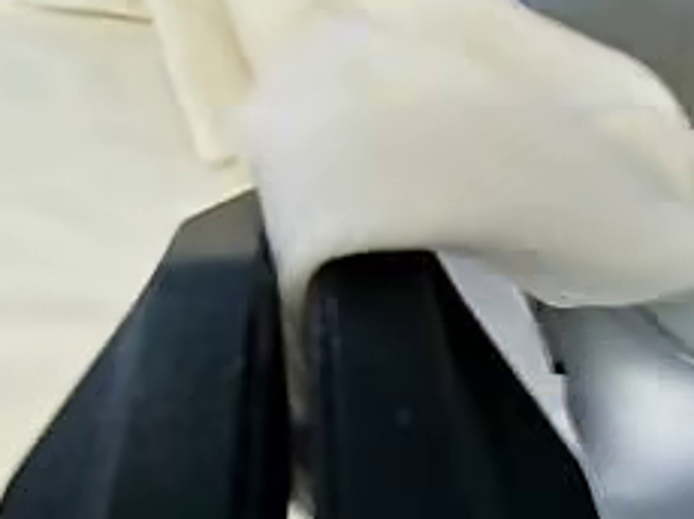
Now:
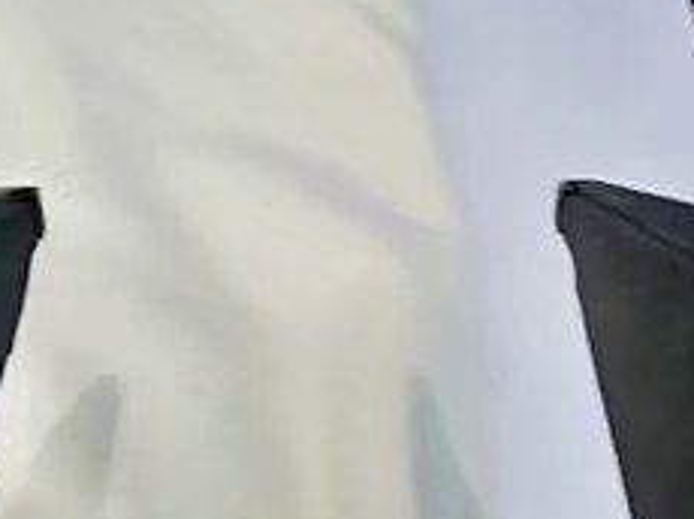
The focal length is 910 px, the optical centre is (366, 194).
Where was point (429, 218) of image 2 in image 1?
hidden
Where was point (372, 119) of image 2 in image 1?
[69, 215]
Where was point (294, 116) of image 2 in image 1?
out of view
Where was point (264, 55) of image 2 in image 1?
out of view
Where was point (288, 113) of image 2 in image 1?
out of view
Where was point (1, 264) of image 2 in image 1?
on the gripper
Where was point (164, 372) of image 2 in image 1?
out of view
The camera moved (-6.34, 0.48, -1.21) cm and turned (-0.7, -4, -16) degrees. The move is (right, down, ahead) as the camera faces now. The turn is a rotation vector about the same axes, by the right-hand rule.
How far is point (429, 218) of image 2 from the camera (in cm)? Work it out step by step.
In image 1: hidden, so can't triangulate
Estimated depth: about 24.1 cm
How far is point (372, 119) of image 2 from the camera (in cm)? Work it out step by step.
In image 1: (69, 215)
Lens distortion: small
Without the rotation = (69, 215) rotated by (0.7, 4, 16) degrees = (144, 131)
Disparity in x = 144 - 372 = -228 px
Pixels from centre = 144 - 366 = -222 px
Depth = (focal length * move right - pixels from centre * move ahead) / disparity = (910 * (-6.34) - (-222) * (-1.21)) / (-228) = (-5769.4 - 268.62) / (-228) = -6038.02 / (-228) = 26.5 cm
